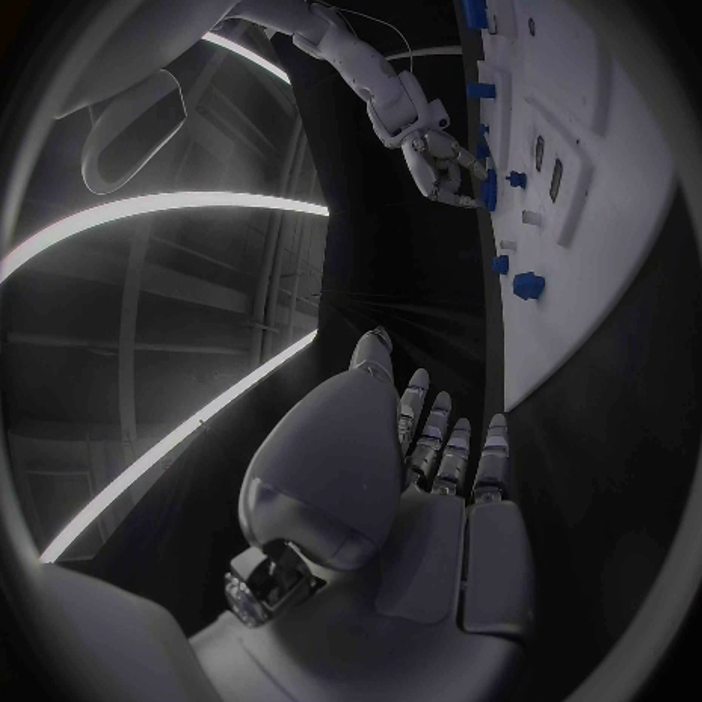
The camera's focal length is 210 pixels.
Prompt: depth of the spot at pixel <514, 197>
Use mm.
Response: approximately 137 millimetres

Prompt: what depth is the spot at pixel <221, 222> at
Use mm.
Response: approximately 1833 millimetres

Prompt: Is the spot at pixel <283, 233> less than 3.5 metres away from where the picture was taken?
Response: yes

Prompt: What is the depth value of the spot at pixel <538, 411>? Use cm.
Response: approximately 9.8 centimetres

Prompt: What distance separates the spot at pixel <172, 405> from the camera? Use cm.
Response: approximately 170.1 centimetres

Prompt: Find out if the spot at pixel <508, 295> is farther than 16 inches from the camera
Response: no

